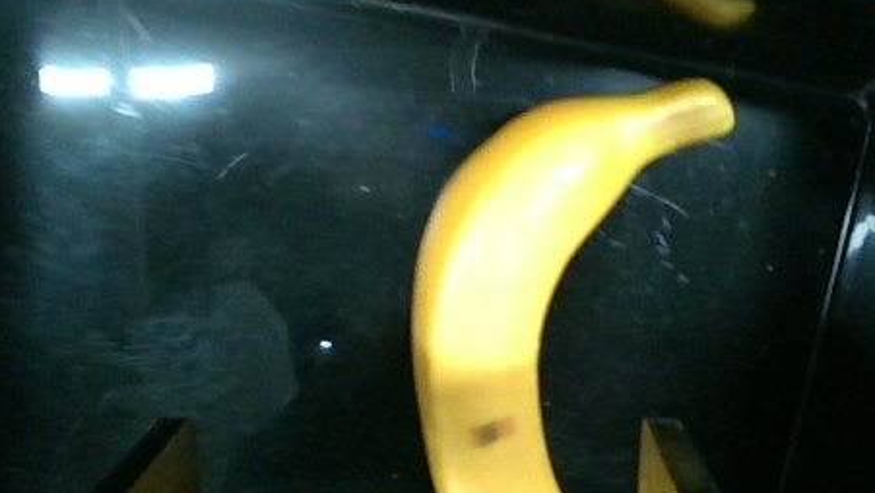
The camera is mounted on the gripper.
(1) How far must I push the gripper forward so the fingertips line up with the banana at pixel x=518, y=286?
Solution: approx. 31 mm
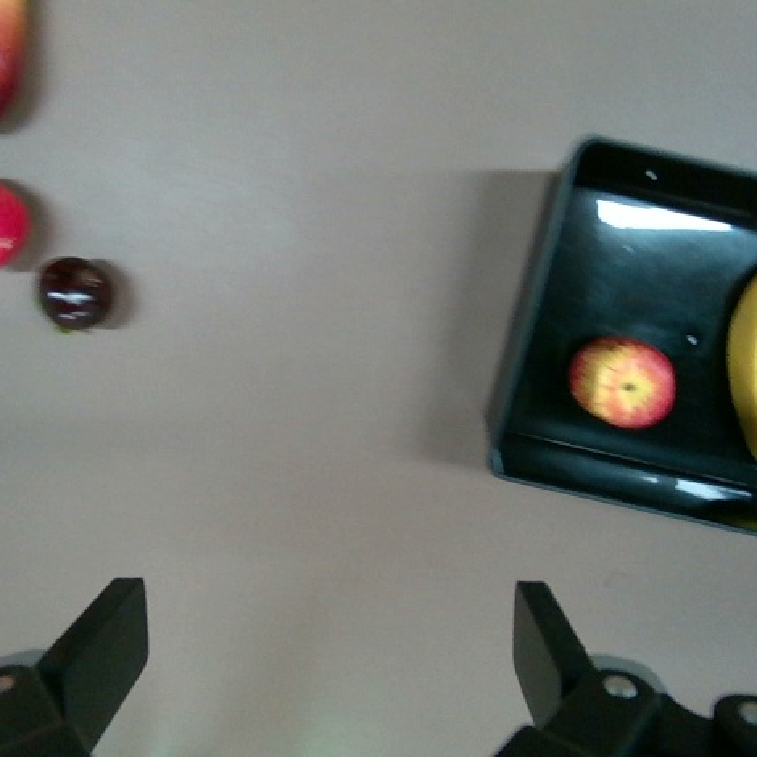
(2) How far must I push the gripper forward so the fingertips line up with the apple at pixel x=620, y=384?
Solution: approx. 308 mm
